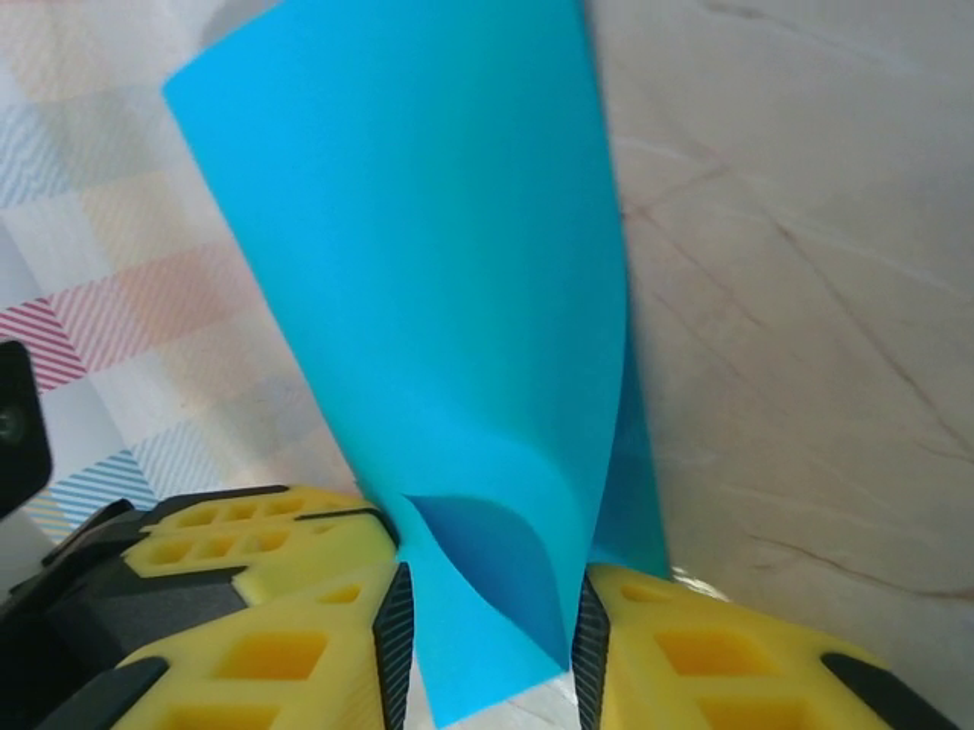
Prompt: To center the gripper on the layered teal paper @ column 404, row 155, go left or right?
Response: I'd say left.

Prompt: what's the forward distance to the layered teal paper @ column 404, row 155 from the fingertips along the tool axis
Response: Approx. 27 mm.

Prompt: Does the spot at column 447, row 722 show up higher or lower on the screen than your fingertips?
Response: In the photo, the spot at column 447, row 722 appears lower than the fingertips.

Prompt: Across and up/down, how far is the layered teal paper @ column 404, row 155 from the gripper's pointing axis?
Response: The gripper should go 13 mm left and 61 mm up.

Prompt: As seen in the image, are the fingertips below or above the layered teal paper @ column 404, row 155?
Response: The fingertips appear below the layered teal paper @ column 404, row 155 in the image.

